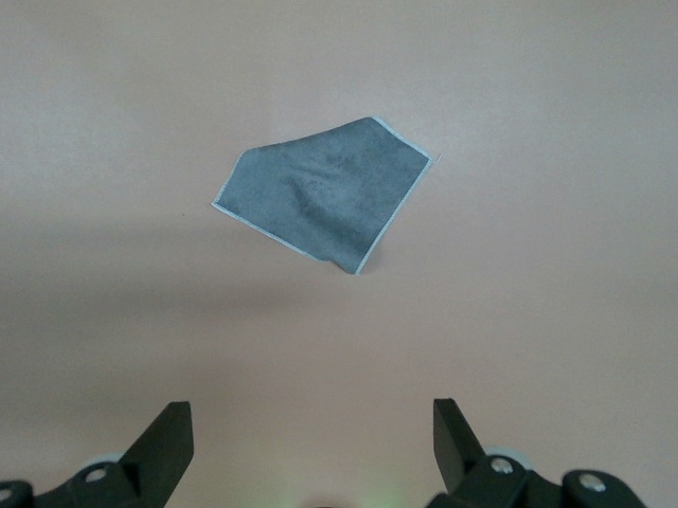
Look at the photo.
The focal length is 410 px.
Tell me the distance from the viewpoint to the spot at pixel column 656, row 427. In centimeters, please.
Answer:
It's about 68.7 cm away.
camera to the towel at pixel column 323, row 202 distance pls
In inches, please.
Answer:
Somewhere near 23.8 in.
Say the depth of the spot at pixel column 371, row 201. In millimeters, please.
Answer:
Around 607 mm.
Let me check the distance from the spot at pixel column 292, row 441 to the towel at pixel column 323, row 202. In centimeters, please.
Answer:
Somewhere around 39.8 cm.
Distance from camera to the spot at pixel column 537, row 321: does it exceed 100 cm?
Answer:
nope
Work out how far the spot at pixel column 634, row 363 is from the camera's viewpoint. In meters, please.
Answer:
0.665 m, roughly.
